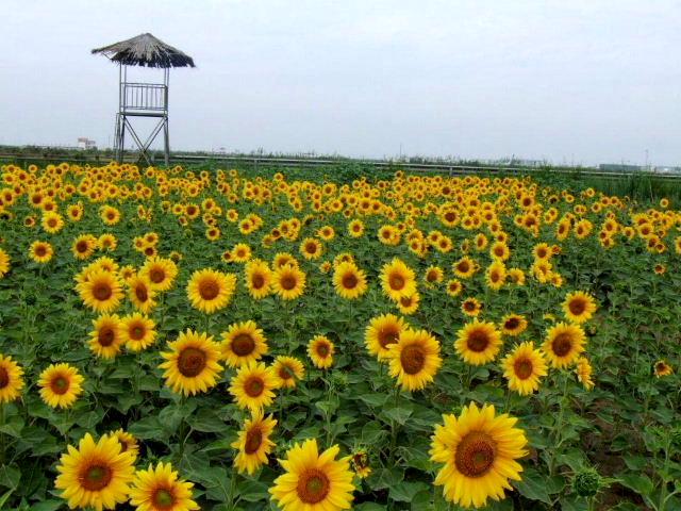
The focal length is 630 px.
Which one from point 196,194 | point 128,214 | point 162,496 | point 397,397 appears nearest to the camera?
point 162,496

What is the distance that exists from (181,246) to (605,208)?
21.9 feet

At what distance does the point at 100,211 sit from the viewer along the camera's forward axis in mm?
7562

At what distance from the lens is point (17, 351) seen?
3318 mm

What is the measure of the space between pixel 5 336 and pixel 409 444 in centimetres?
252

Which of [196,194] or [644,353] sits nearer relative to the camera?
[644,353]

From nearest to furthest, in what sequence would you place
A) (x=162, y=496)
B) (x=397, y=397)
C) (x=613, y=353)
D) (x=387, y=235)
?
(x=162, y=496), (x=397, y=397), (x=613, y=353), (x=387, y=235)

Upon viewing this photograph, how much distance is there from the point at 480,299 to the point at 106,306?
10.5 feet

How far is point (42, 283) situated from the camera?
4715mm

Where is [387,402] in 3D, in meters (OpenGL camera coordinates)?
(0.21, -0.65, -2.78)

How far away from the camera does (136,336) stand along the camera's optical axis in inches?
119

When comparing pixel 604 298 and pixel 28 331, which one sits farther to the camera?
pixel 604 298

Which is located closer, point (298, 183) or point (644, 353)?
point (644, 353)

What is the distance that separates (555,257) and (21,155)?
15.3 m

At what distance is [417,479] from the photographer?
2928 millimetres

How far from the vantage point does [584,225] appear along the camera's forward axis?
289 inches

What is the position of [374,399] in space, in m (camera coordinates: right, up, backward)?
(0.15, -0.63, -2.78)

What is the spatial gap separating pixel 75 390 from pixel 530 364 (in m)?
1.96

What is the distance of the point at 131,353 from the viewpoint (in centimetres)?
343

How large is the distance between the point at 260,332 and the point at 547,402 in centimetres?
160

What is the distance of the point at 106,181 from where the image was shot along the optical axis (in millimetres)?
9758

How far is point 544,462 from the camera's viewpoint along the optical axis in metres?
3.19

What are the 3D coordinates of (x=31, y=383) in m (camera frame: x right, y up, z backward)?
(-1.63, -0.68, -3.34)
